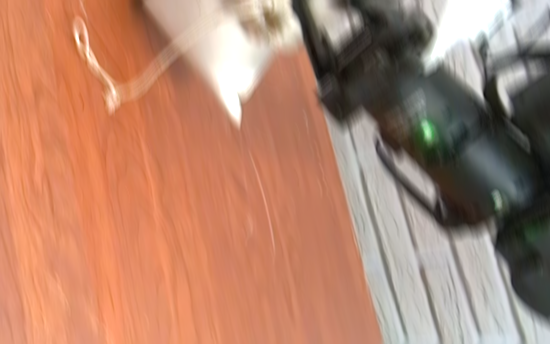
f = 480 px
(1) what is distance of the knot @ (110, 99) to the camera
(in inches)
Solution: 15.4 inches
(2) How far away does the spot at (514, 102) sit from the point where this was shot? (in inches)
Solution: 14.6 inches
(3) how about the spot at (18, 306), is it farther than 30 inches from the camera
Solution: no
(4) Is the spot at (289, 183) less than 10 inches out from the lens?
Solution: no
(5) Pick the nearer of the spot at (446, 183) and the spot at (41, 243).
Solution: the spot at (41, 243)
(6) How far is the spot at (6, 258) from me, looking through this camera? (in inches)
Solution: 10.9 inches
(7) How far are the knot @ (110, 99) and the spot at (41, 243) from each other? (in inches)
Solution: 5.5 inches
